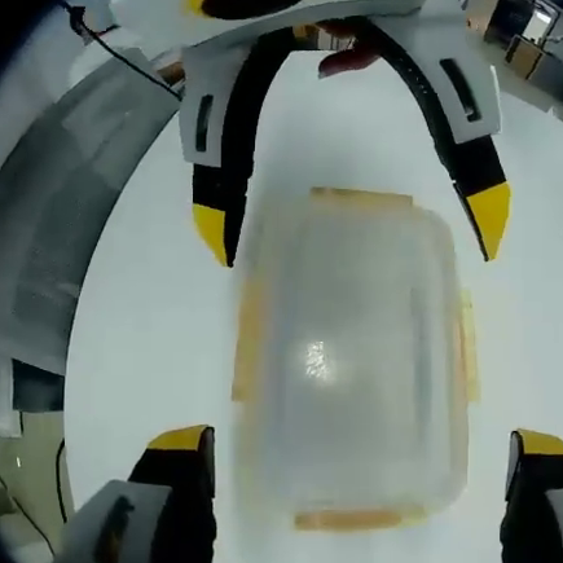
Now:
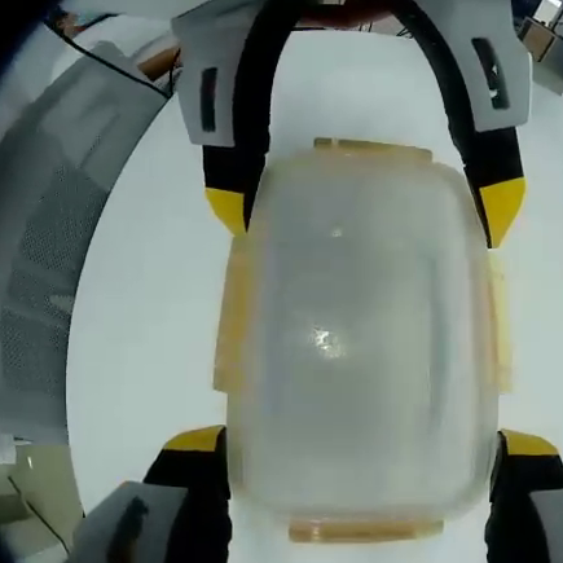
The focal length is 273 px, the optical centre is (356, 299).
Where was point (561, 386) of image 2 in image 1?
[516, 317]
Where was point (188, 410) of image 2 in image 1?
[187, 317]
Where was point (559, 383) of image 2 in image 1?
[514, 315]
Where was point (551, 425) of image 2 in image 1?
[512, 352]
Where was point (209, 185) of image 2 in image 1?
moved
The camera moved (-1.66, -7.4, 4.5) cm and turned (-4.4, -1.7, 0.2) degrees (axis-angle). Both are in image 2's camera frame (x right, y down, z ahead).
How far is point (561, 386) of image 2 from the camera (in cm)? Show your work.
Same point in image 1: (516, 317)
Lens distortion: too large to triangulate
Estimated depth ≈ 17.4 cm
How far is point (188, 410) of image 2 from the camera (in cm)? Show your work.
Same point in image 1: (187, 317)
Lens distortion: too large to triangulate
Estimated depth ≈ 14.6 cm
